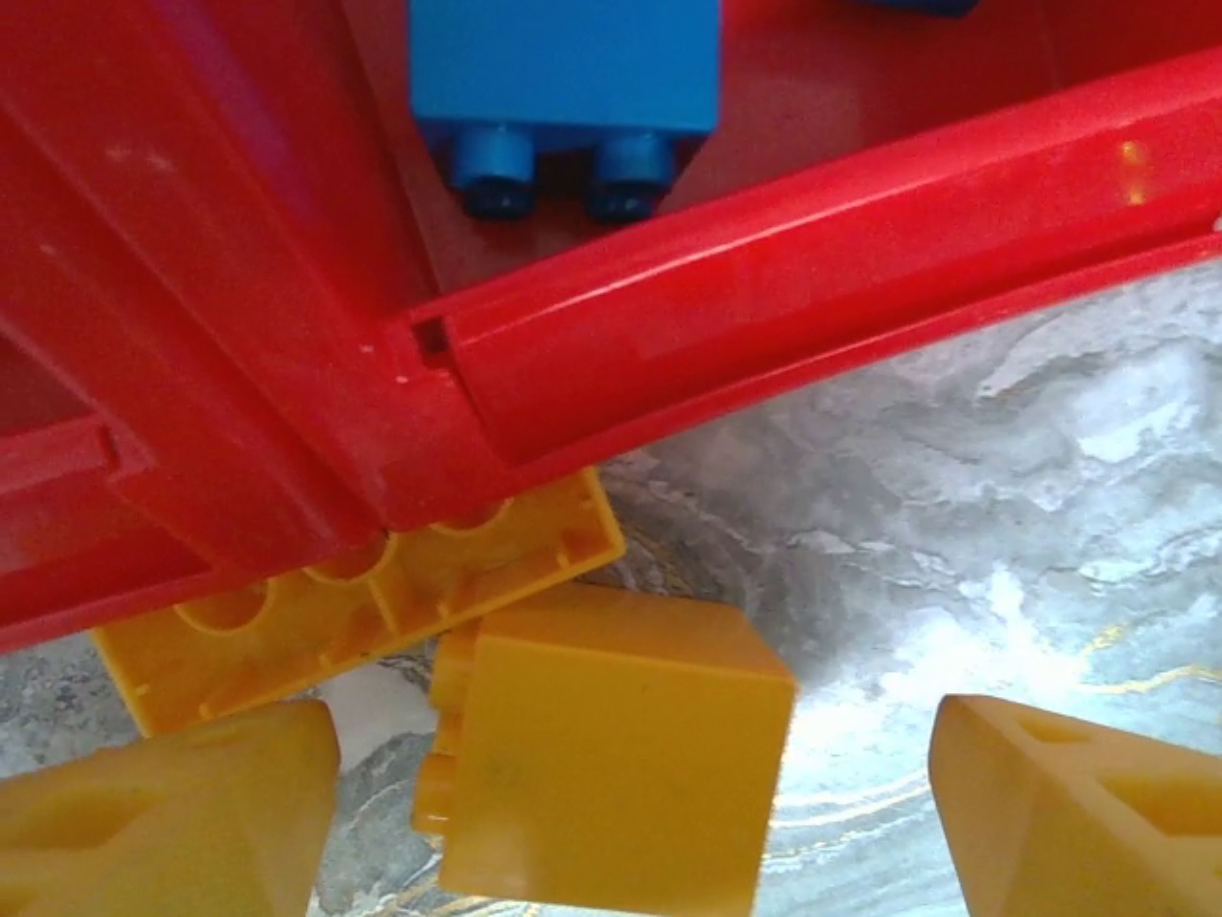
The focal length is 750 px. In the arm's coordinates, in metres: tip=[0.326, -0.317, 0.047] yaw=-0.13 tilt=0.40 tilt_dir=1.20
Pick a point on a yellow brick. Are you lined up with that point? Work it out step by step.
Yellow brick: pixel (611, 765)
Where the gripper would land: (630, 741)
Offset right in the image ≈ -0.003 m
Offset up in the image ≈ 0.000 m
Image right, in the arm's axes = (cos(yaw), sin(yaw)) = (cos(-0.13), sin(-0.13)) = (0.992, -0.130)
Image up, in the arm's axes = (-sin(yaw), cos(yaw)) = (0.130, 0.992)
Move = offset right · image right + offset up · image up = -0.003 · (0.992, -0.130) + 0.000 · (0.130, 0.992) = (-0.003, 0.000) m
Goal = tip + move = (0.326, -0.317) + (-0.003, 0.000) = (0.323, -0.317) m
Distance to move = √((-0.003)² + 0.000²) = 0.003 m
Lined up (within 0.02 m)? 0.003 < 0.02, so yes
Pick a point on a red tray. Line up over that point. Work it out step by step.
Red tray: pixel (802, 287)
Where the gripper would land: (630, 741)
Offset right in the image ≈ 0.015 m
Offset up in the image ≈ 0.052 m
Image right, in the arm's axes = (cos(yaw), sin(yaw)) = (cos(-0.13), sin(-0.13)) = (0.992, -0.130)
Image up, in the arm's axes = (-sin(yaw), cos(yaw)) = (0.130, 0.992)
Move = offset right · image right + offset up · image up = 0.015 · (0.992, -0.130) + 0.052 · (0.130, 0.992) = (0.022, 0.050) m
Goal = tip + move = (0.326, -0.317) + (0.022, 0.050) = (0.348, -0.267) m
Distance to move = √(0.022² + 0.050²) = 0.055 m
Already lined up (within 0.02 m)? 0.055 ≥ 0.02, so no
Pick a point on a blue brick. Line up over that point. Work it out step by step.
Blue brick: pixel (564, 77)
Where the gripper would land: (630, 741)
Offset right in the image ≈ -0.008 m
Offset up in the image ≈ 0.075 m
Image right, in the arm's axes = (cos(yaw), sin(yaw)) = (cos(-0.13), sin(-0.13)) = (0.992, -0.130)
Image up, in the arm's axes = (-sin(yaw), cos(yaw)) = (0.130, 0.992)
Move = offset right · image right + offset up · image up = -0.008 · (0.992, -0.130) + 0.075 · (0.130, 0.992) = (0.002, 0.075) m
Goal = tip + move = (0.326, -0.317) + (0.002, 0.075) = (0.328, -0.242) m
Distance to move = √(0.002² + 0.075²) = 0.075 m
Already lined up (within 0.02 m)? 0.075 ≥ 0.02, so no
